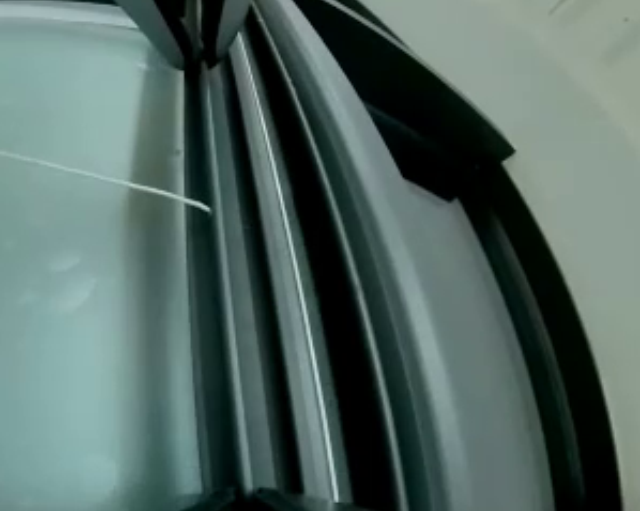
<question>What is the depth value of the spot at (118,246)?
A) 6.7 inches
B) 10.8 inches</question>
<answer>A</answer>
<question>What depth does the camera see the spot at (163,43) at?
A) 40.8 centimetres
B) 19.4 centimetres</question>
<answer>B</answer>
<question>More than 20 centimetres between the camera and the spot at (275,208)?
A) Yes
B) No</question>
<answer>B</answer>
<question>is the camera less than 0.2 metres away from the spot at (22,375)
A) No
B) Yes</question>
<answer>B</answer>
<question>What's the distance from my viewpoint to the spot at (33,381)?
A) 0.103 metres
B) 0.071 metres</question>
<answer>A</answer>
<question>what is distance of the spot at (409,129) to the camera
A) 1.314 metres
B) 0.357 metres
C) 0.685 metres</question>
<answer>C</answer>
